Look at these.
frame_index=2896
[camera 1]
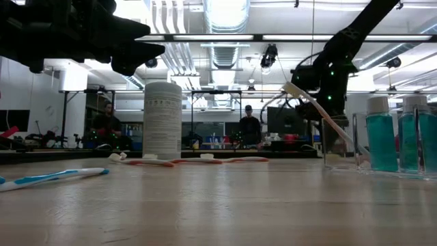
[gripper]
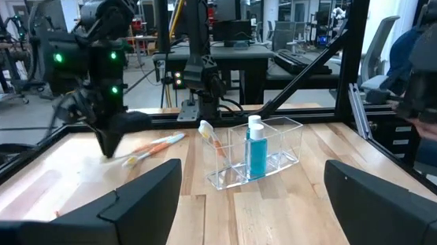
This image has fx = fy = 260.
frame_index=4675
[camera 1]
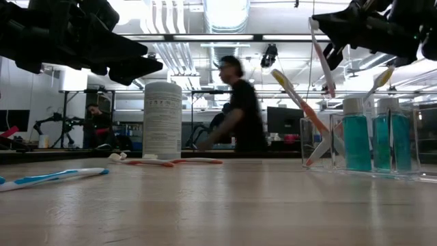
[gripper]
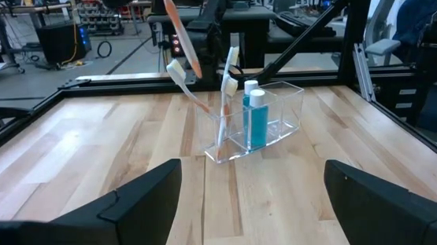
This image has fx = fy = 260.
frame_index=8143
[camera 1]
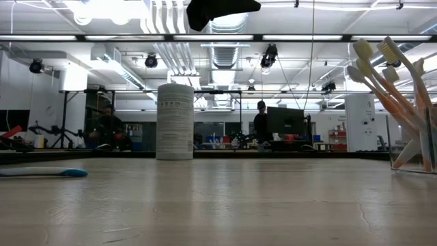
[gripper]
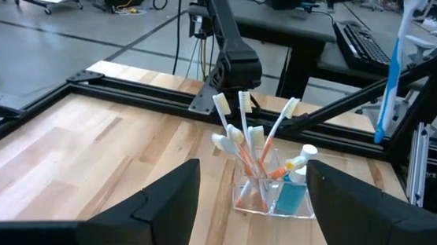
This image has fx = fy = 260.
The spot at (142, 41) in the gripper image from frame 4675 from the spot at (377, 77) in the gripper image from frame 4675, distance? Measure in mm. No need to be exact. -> 5023 millimeters
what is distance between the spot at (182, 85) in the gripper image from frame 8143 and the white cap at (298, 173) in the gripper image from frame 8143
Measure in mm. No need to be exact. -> 430 millimeters
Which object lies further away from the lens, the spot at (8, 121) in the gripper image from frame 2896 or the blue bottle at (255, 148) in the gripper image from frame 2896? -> The spot at (8, 121) in the gripper image from frame 2896
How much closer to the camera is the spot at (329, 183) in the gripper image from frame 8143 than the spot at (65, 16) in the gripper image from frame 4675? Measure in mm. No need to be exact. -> 4303 millimeters
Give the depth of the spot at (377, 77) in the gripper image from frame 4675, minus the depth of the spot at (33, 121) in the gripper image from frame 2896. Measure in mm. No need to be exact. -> -2511 millimeters
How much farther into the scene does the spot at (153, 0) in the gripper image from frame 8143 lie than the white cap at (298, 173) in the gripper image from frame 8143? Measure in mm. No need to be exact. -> 4073 millimeters
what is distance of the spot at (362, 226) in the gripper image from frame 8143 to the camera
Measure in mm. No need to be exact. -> 67 millimeters
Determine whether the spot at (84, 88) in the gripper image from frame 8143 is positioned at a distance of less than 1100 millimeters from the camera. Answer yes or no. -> Yes
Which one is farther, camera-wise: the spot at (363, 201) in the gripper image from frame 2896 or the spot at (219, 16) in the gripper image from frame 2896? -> The spot at (219, 16) in the gripper image from frame 2896
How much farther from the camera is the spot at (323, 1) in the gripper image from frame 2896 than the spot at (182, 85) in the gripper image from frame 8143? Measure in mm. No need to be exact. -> 2934 millimeters
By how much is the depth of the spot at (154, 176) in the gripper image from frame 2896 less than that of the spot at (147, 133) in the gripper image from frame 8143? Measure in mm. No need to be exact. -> 424 millimeters
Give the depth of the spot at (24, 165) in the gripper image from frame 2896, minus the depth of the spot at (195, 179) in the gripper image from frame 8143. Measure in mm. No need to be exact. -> 412 millimeters
